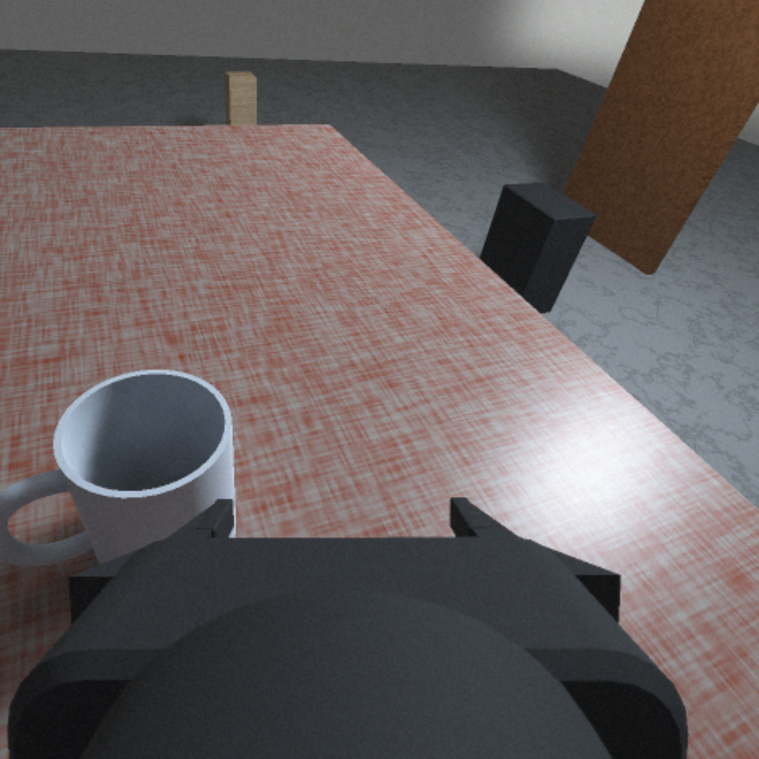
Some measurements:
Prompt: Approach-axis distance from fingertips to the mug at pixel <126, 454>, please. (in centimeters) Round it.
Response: 11 centimeters

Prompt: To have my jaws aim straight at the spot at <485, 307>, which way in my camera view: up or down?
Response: up

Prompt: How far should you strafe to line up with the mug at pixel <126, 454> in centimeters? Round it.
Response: 11 centimeters to the left

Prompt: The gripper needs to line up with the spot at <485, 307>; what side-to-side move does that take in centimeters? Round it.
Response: 14 centimeters to the right

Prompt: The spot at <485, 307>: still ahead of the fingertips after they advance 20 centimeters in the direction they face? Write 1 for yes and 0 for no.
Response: 1

